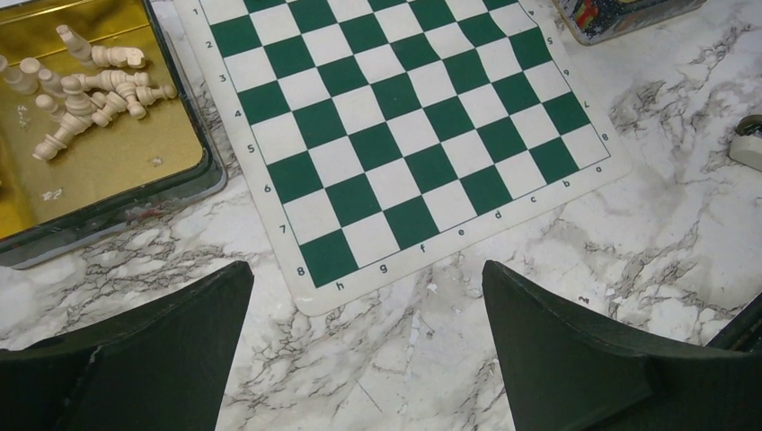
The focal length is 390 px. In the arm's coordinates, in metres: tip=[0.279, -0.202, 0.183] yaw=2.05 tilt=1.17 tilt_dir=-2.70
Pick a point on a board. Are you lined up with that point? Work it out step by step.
Board: at (419, 127)
Where the gripper would land if lowered vertically: (351, 306)
Error right in the picture ≈ 0.057 m
Error up in the picture ≈ 0.157 m
Picture right, in the arm's axes = (cos(yaw), sin(yaw)) = (cos(2.05), sin(2.05)) = (-0.461, 0.887)
Picture up, in the arm's axes = (-sin(yaw), cos(yaw)) = (-0.887, -0.461)
Move = error right * picture right + error up * picture up = 0.057 * (-0.461, 0.887) + 0.157 * (-0.887, -0.461) = (-0.166, -0.022) m
Target = tip + move = (0.279, -0.202) + (-0.166, -0.022) = (0.113, -0.224) m
Distance to move = sqrt((-0.166)^2 + (-0.022)^2) = 0.167 m
Lined up (within 0.02 m)? 0.167 >= 0.02, so no
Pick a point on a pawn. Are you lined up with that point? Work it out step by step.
Pawn: at (125, 89)
Where the gripper would land if lowered vertically: (351, 306)
Error right in the picture ≈ -0.187 m
Error up in the picture ≈ 0.167 m
Picture right, in the arm's axes = (cos(yaw), sin(yaw)) = (cos(2.05), sin(2.05)) = (-0.461, 0.887)
Picture up, in the arm's axes = (-sin(yaw), cos(yaw)) = (-0.887, -0.461)
Move = error right * picture right + error up * picture up = -0.187 * (-0.461, 0.887) + 0.167 * (-0.887, -0.461) = (-0.062, -0.243) m
Target = tip + move = (0.279, -0.202) + (-0.062, -0.243) = (0.217, -0.445) m
Distance to move = sqrt((-0.062)^2 + (-0.243)^2) = 0.251 m
Lined up (within 0.02 m)? 0.251 >= 0.02, so no
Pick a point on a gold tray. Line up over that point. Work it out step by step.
Gold tray: at (133, 153)
Where the gripper would land if lowered vertically: (351, 306)
Error right in the picture ≈ -0.180 m
Error up in the picture ≈ 0.120 m
Picture right, in the arm's axes = (cos(yaw), sin(yaw)) = (cos(2.05), sin(2.05)) = (-0.461, 0.887)
Picture up, in the arm's axes = (-sin(yaw), cos(yaw)) = (-0.887, -0.461)
Move = error right * picture right + error up * picture up = -0.180 * (-0.461, 0.887) + 0.120 * (-0.887, -0.461) = (-0.023, -0.215) m
Target = tip + move = (0.279, -0.202) + (-0.023, -0.215) = (0.256, -0.417) m
Distance to move = sqrt((-0.023)^2 + (-0.215)^2) = 0.216 m
Already lined up (within 0.02 m)? 0.216 >= 0.02, so no
